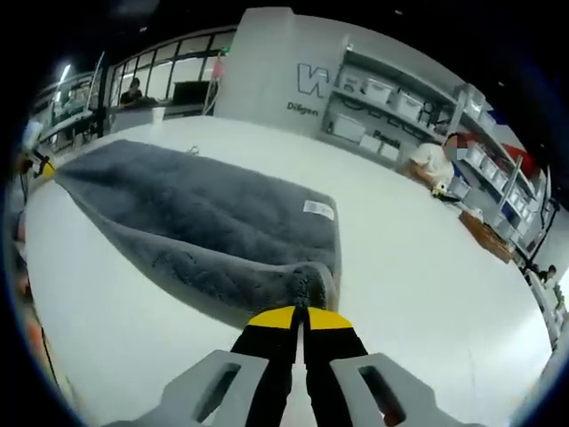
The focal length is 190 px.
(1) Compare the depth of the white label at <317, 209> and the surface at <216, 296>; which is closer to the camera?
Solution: The surface at <216, 296>.
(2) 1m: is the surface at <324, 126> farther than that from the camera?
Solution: Yes.
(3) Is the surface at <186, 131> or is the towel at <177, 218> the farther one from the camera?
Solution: The surface at <186, 131>.
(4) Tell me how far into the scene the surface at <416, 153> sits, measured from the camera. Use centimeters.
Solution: ~126.8cm.
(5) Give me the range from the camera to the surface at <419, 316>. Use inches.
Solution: ~6.8in.
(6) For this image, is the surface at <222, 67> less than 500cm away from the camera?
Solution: Yes.
